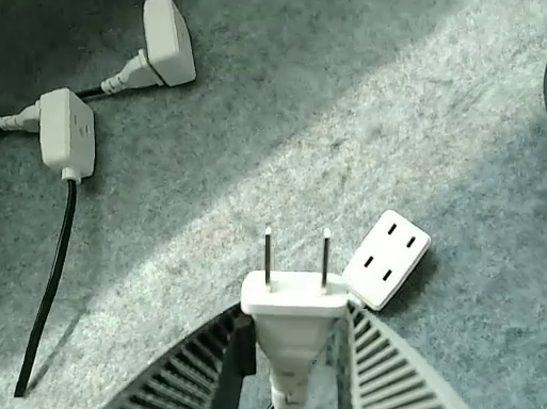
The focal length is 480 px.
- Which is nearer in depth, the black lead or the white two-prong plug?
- the white two-prong plug
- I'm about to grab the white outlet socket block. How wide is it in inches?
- 1.2 inches
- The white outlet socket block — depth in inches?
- 10.0 inches
